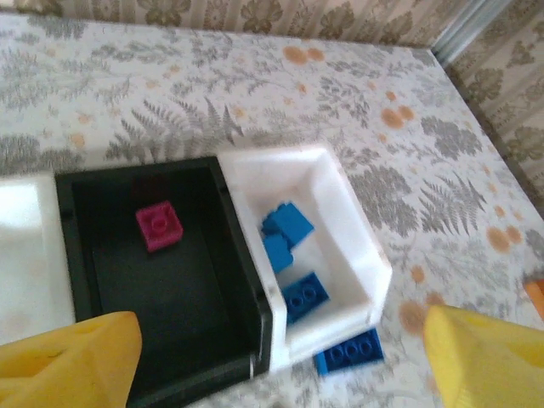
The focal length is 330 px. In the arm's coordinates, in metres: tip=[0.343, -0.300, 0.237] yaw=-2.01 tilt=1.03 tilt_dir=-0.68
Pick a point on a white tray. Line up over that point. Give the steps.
White tray: pixel (353, 230)
Where the gripper would land: (191, 370)
Gap right in the image ≈ 0.134 m
Gap up in the image ≈ 0.120 m
Image right, in the arm's axes = (cos(yaw), sin(yaw)) = (cos(-2.01), sin(-2.01)) = (-0.425, -0.905)
Image up, in the arm's axes = (-sin(yaw), cos(yaw)) = (0.905, -0.425)
Move = gap right · image right + gap up · image up = 0.134 · (-0.425, -0.905) + 0.120 · (0.905, -0.425) = (0.052, -0.172) m
Goal = tip + move = (0.343, -0.300) + (0.052, -0.172) = (0.395, -0.472) m
Distance to move = √(0.052² + (-0.172)²) = 0.180 m
Lined up already (within 0.02 m)? 0.180 ≥ 0.02, so no
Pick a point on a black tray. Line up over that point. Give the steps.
Black tray: pixel (183, 310)
Where the gripper would land: (191, 370)
Gap right in the image ≈ -0.008 m
Gap up in the image ≈ 0.049 m
Image right, in the arm's axes = (cos(yaw), sin(yaw)) = (cos(-2.01), sin(-2.01)) = (-0.425, -0.905)
Image up, in the arm's axes = (-sin(yaw), cos(yaw)) = (0.905, -0.425)
Move = gap right · image right + gap up · image up = -0.008 · (-0.425, -0.905) + 0.049 · (0.905, -0.425) = (0.048, -0.014) m
Goal = tip + move = (0.343, -0.300) + (0.048, -0.014) = (0.391, -0.314) m
Distance to move = √(0.048² + (-0.014)²) = 0.050 m
Lined up already (within 0.02 m)? 0.050 ≥ 0.02, so no
